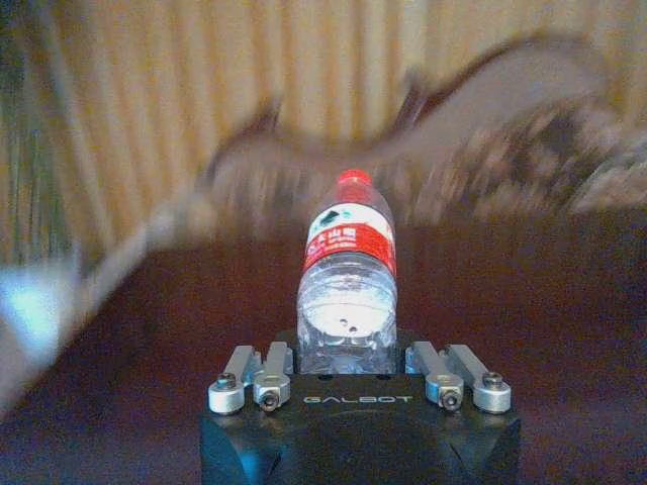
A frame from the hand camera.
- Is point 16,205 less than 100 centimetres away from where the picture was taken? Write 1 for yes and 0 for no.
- 0
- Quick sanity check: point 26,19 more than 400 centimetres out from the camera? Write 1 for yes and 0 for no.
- 0
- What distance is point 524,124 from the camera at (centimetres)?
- I'd estimate 141.1 centimetres.
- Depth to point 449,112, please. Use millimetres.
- I'd say 1617 millimetres.
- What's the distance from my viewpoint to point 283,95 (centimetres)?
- 205.8 centimetres from the camera.
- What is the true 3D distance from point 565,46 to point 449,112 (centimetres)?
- Estimated: 51.0 centimetres.
